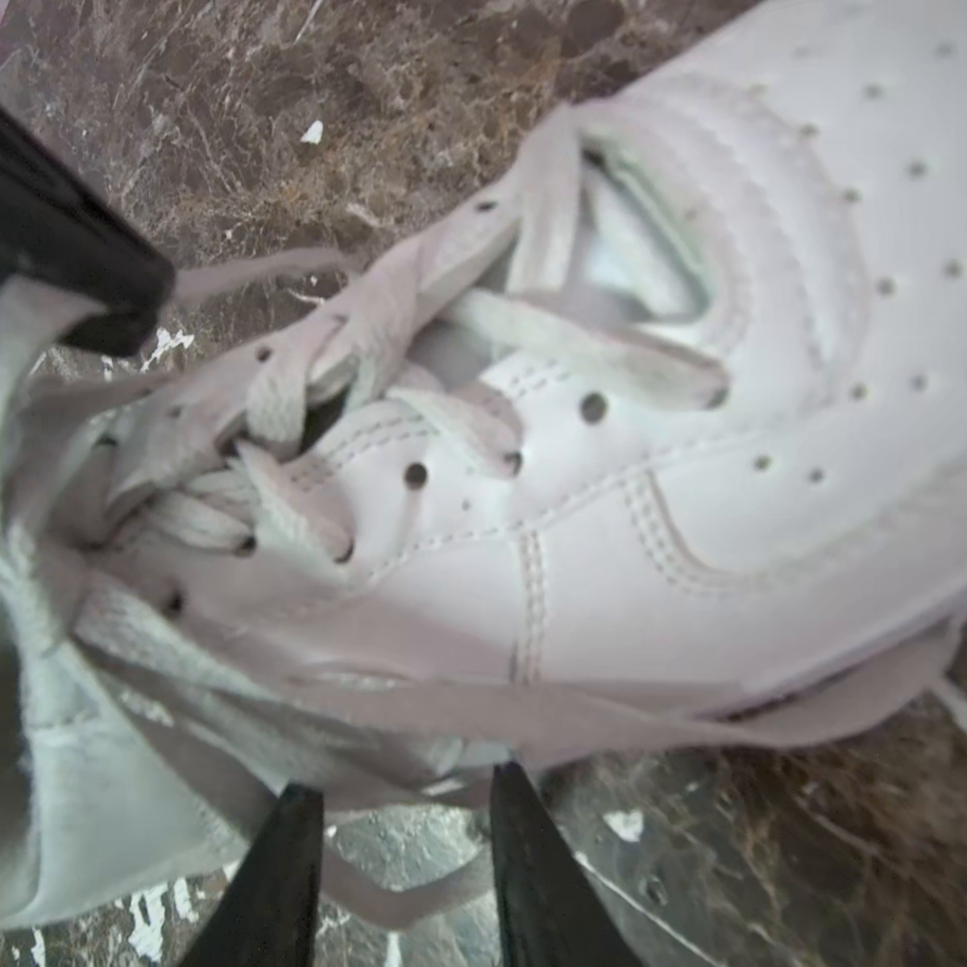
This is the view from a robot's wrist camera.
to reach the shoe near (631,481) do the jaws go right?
Yes
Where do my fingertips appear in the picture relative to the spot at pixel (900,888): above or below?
Above
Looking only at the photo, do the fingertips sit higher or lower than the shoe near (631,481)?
Lower
